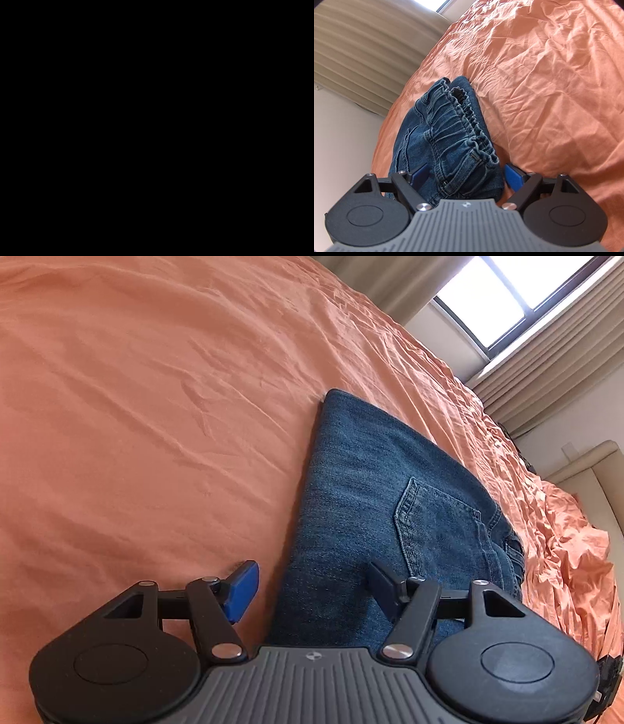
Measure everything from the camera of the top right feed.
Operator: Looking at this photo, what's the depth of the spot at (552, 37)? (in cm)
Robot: Maybe 13.9 centimetres.
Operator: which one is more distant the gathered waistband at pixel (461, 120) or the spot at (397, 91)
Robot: The spot at (397, 91) is deeper.
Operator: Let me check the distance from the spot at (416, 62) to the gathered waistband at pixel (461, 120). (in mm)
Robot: Around 1413 millimetres, point to point.
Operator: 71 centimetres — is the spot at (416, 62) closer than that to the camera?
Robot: no
